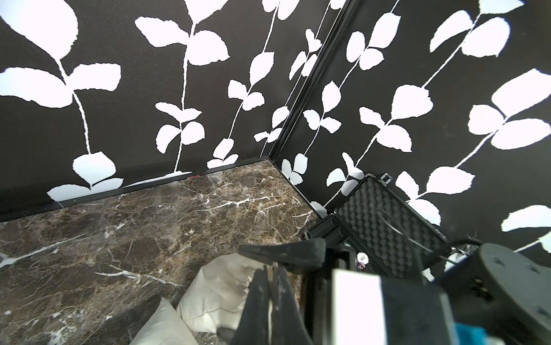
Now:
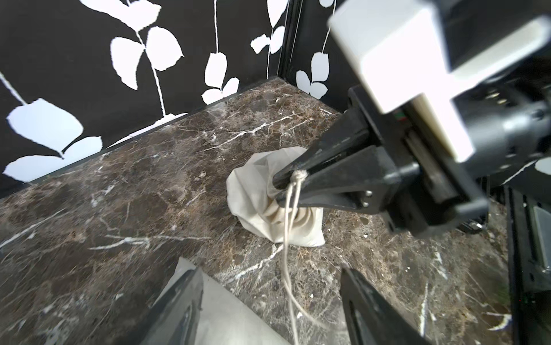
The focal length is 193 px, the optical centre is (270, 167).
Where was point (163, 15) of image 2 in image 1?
[201, 116]
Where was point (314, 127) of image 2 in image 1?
[284, 211]
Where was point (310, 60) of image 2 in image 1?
[294, 156]
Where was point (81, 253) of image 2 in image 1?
[88, 275]
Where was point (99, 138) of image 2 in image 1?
[122, 180]
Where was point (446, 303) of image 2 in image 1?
out of view
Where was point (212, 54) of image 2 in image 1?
[224, 139]
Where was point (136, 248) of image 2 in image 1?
[129, 281]
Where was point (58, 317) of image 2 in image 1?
[62, 323]
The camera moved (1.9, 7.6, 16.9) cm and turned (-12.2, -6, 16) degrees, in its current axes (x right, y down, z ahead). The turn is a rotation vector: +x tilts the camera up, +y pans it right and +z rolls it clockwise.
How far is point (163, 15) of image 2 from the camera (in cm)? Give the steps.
In image 1: (201, 116)
Lens distortion: small, but non-square pixels can throw off triangulation
Depth by eye ≈ 37.9 cm
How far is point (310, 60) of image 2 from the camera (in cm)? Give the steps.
In image 1: (294, 156)
Lens distortion: small, but non-square pixels can throw off triangulation
Depth by eye ≈ 69.0 cm
